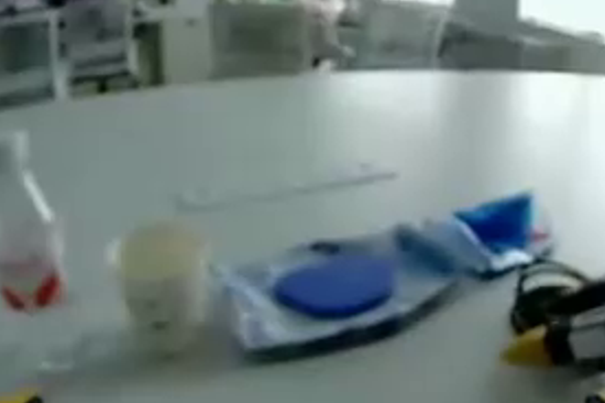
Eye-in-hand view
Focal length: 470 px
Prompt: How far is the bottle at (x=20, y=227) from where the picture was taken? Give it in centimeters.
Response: Estimated at 24.7 centimeters.

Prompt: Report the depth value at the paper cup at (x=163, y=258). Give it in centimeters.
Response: I'd estimate 32.8 centimeters.

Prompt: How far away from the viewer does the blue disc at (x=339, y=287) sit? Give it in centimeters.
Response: 39.2 centimeters.

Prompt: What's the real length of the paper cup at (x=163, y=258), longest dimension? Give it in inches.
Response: Maybe 3.6 inches.

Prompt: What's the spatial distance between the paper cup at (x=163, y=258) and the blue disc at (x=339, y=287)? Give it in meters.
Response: Estimated: 0.149 meters.

